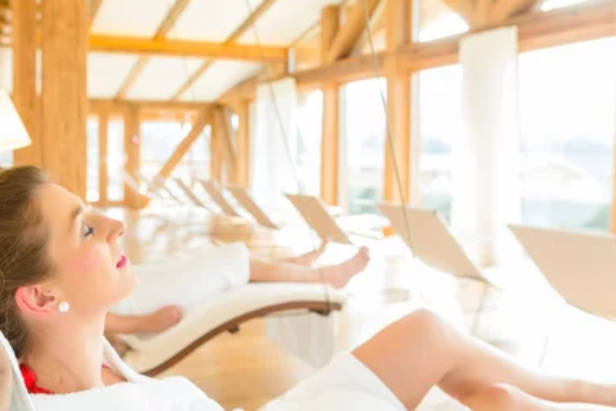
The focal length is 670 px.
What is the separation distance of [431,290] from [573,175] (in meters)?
1.70

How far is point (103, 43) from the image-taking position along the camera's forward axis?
8.58 meters

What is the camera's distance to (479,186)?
5709 mm

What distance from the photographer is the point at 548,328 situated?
11.8ft

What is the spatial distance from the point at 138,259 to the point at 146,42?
440 centimetres

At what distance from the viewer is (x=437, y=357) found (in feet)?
4.54

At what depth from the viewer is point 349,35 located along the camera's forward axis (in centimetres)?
794

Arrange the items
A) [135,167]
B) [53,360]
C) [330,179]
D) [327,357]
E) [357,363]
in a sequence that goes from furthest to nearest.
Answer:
[135,167] → [330,179] → [327,357] → [357,363] → [53,360]

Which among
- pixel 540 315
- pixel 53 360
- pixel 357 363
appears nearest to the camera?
pixel 53 360

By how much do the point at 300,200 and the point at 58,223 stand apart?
3.70 metres

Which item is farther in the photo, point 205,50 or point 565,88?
point 205,50

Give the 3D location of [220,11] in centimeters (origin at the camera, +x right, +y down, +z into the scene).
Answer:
(-111, -243, 828)

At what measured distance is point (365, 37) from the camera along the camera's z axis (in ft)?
25.6

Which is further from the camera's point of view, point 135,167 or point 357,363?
point 135,167

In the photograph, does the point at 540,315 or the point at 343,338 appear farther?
the point at 540,315

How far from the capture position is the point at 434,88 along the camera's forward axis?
693 cm

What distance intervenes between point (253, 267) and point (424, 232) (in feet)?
3.28

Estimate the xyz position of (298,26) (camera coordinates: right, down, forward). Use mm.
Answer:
(-132, -2377, 8846)

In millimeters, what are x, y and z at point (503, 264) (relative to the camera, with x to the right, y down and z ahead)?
(1556, 472, 5606)

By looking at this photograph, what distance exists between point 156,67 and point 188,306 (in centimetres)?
873

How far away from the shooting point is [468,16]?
605 cm

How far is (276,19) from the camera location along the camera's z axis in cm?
860

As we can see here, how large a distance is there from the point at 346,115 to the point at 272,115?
4.33ft
